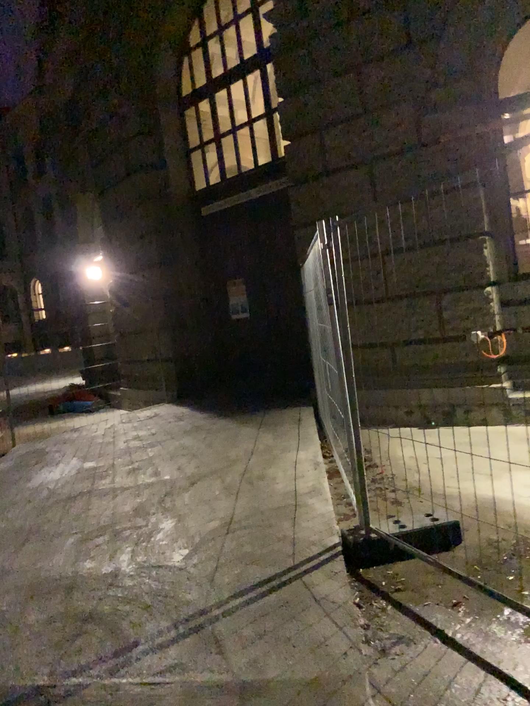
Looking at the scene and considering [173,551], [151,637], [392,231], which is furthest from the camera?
[173,551]

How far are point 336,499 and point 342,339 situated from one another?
120 centimetres

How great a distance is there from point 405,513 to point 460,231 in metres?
1.92

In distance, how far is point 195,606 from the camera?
2885 mm

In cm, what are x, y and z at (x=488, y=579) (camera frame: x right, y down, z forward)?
(103, 107, 269)

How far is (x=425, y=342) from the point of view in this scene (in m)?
2.74

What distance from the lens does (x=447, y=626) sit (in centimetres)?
258

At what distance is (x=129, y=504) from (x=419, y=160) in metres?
3.21

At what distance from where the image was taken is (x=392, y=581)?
3035 mm

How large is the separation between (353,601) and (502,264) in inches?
67.9

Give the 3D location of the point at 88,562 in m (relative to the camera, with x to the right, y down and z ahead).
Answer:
(-1.05, 1.30, 3.52)

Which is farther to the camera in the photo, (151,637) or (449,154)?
(151,637)

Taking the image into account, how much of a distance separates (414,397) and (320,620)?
113 centimetres

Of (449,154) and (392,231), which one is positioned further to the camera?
(392,231)

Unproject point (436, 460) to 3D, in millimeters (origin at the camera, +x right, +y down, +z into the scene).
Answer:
(810, 542, 2766)

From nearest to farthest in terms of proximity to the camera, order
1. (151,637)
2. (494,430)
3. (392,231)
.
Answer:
(494,430), (151,637), (392,231)

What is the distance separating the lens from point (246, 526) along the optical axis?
3764 millimetres

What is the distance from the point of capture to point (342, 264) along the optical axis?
11.0ft

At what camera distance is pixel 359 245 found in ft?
10.5

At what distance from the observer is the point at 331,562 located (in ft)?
10.5

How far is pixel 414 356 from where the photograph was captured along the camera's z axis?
112 inches

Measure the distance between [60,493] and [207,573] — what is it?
2253 millimetres
